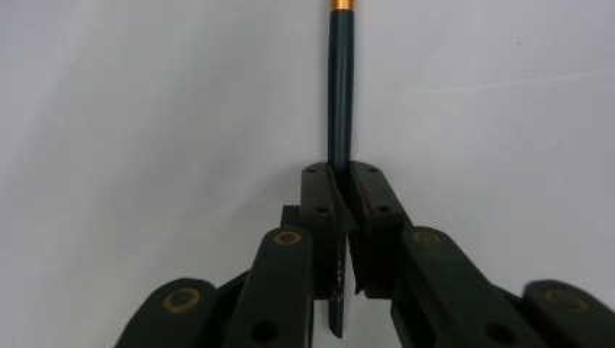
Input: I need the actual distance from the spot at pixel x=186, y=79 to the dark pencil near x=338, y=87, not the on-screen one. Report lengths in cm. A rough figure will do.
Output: about 5 cm
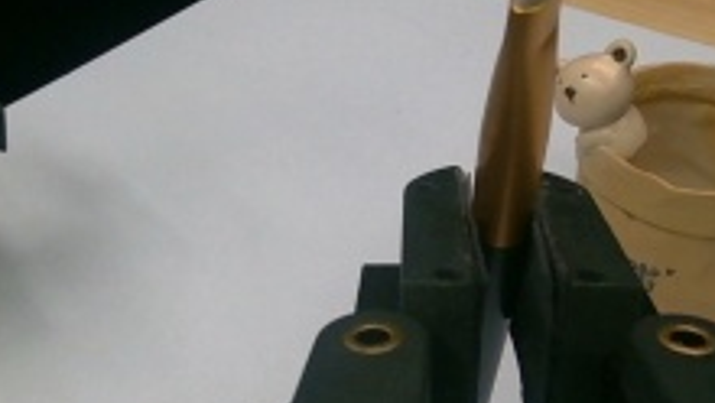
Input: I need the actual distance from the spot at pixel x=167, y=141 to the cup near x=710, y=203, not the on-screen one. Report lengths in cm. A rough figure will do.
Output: about 33 cm
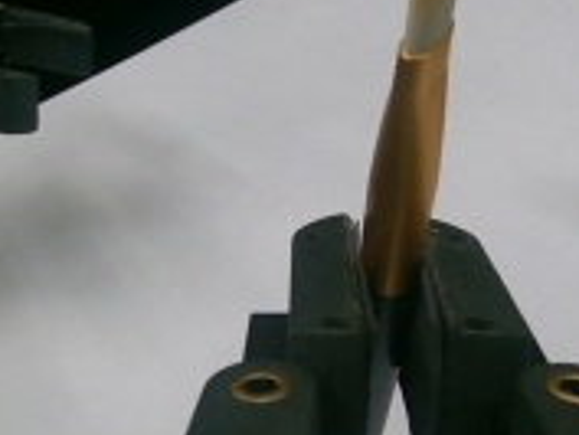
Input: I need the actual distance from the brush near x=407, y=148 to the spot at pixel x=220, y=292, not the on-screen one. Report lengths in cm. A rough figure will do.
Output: about 23 cm
